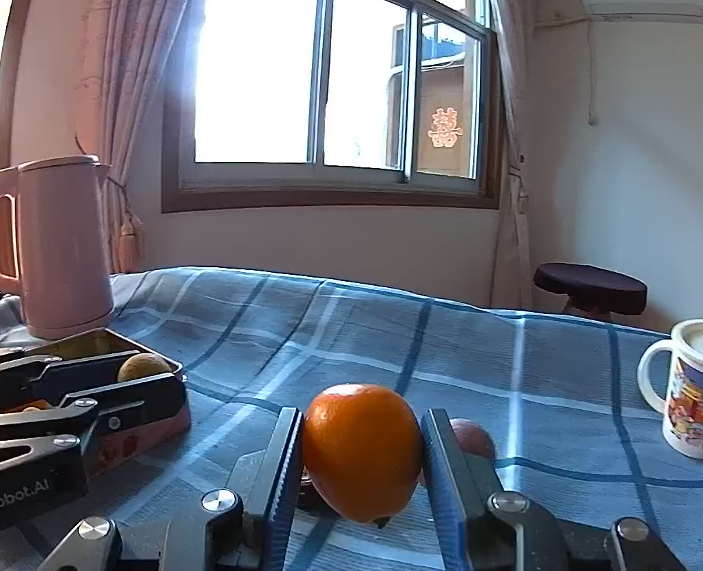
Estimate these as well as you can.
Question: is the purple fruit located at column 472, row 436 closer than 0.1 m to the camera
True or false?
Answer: false

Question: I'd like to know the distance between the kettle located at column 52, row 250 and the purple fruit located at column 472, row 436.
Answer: Straight line: 0.511 m.

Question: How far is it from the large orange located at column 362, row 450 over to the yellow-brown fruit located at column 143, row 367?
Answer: Approximately 0.113 m.

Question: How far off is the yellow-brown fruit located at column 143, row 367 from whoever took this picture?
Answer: 0.164 m.

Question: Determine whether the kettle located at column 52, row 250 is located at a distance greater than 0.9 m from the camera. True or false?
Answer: false

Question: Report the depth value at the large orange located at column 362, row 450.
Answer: Roughly 0.100 m.

